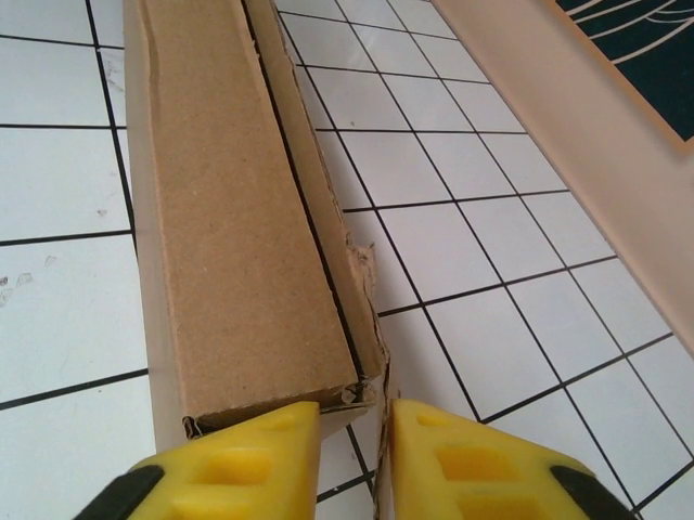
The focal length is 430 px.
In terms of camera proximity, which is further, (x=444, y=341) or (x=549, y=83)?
(x=549, y=83)

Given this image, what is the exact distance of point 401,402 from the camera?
87 millimetres

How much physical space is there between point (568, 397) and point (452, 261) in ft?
0.491

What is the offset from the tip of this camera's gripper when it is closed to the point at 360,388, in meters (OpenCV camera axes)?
(0.002, -0.001, 0.023)

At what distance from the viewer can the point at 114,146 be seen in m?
0.322

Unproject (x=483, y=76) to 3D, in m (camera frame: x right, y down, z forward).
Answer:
(0.199, -0.275, 0.621)

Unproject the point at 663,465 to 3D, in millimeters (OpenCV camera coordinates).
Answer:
(266, 169, 357)

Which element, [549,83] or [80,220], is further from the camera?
[549,83]

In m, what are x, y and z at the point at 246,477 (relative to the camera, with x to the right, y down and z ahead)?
(-0.017, 0.036, 0.072)

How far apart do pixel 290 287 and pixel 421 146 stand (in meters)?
0.386

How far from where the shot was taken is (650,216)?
49.8 cm

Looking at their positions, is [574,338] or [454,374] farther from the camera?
[574,338]

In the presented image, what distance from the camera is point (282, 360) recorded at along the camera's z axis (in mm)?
110

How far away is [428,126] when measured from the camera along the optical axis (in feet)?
1.631

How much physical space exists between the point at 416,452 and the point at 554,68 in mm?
645

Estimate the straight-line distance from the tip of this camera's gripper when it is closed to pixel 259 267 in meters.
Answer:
0.053

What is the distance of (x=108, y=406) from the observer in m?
0.232

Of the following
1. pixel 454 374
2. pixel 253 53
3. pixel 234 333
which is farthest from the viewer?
pixel 454 374

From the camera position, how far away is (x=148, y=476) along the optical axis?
6.2cm

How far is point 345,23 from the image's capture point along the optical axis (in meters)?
0.555

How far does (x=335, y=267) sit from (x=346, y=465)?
0.581ft

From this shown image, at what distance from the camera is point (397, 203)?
407 millimetres

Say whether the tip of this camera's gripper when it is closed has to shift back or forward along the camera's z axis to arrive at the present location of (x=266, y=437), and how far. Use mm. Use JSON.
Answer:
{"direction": "back", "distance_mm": 20}

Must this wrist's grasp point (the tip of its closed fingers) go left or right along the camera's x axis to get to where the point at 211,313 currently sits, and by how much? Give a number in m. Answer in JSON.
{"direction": "left", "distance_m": 0.037}

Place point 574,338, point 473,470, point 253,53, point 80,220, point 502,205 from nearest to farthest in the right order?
1. point 473,470
2. point 253,53
3. point 80,220
4. point 574,338
5. point 502,205

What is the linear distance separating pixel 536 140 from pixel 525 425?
16.52 inches

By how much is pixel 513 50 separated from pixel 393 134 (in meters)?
0.304
